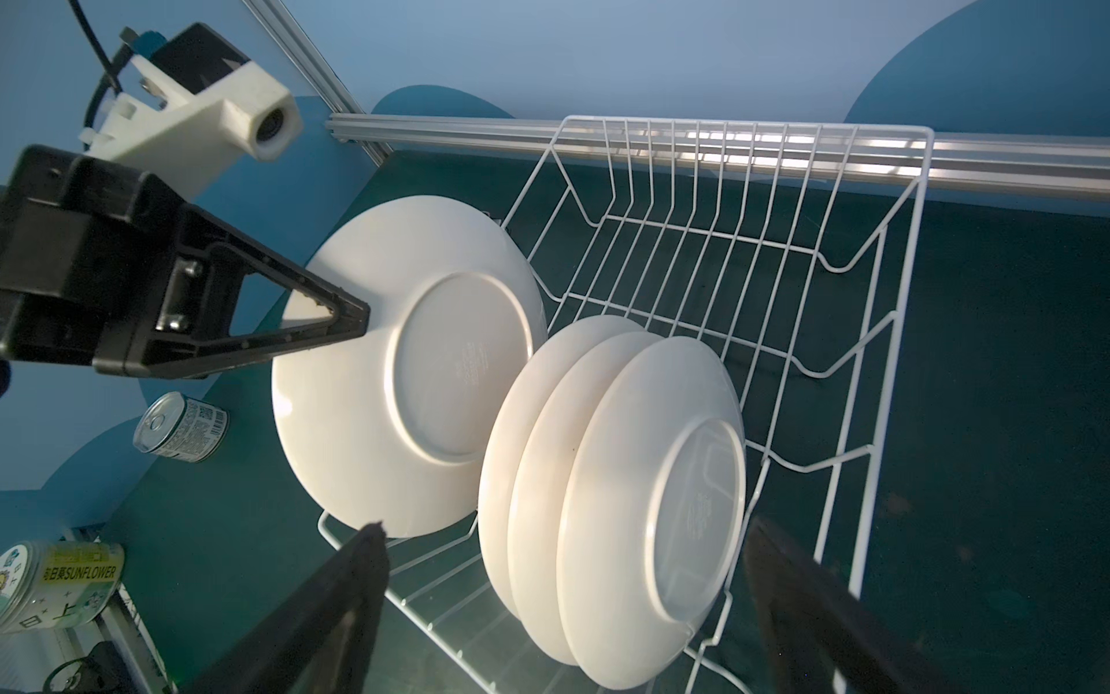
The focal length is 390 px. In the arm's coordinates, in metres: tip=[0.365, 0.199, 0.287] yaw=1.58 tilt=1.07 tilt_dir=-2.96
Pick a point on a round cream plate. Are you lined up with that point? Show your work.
Round cream plate: at (385, 372)
Going straight down, the gripper lands at: (628, 561)
Gap right in the picture ≈ -0.104 m
Gap up in the picture ≈ 0.078 m
Picture right, in the arm's axes = (cos(yaw), sin(yaw)) = (cos(1.58), sin(1.58)) = (-0.009, 1.000)
Picture up, in the arm's axes = (-sin(yaw), cos(yaw)) = (-1.000, -0.009)
Move = gap right · picture right + gap up · picture up = -0.104 · (-0.009, 1.000) + 0.078 · (-1.000, -0.009) = (-0.077, -0.105) m
New position = tip + move = (0.365, 0.199) + (-0.077, -0.105) = (0.288, 0.094) m
Length of the move = √((-0.077)² + (-0.105)²) = 0.130 m
Lined up (within 0.02 m)? 0.130 ≥ 0.02, so no
